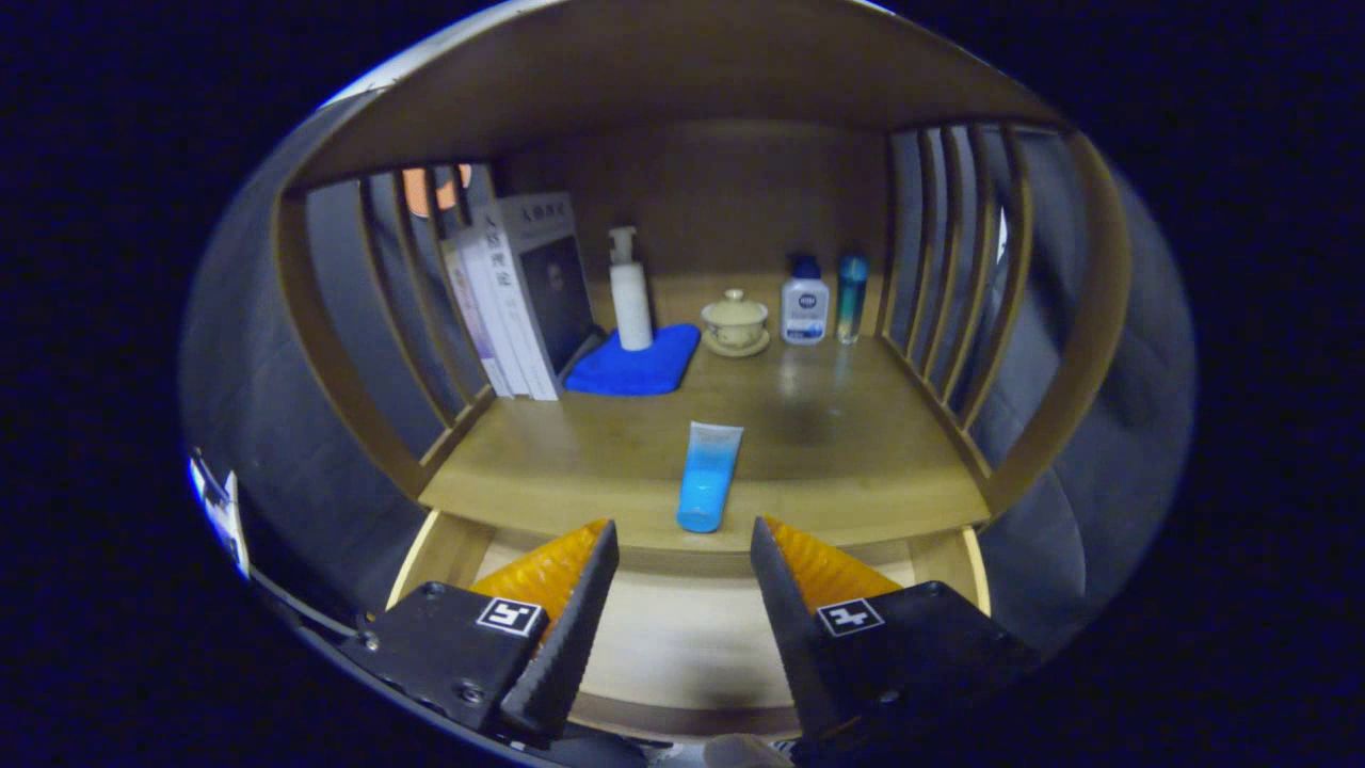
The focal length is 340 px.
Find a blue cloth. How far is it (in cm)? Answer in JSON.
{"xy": [619, 371], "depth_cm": 39.5}
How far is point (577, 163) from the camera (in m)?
0.342
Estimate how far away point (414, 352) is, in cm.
26.2
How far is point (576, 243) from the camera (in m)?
0.415
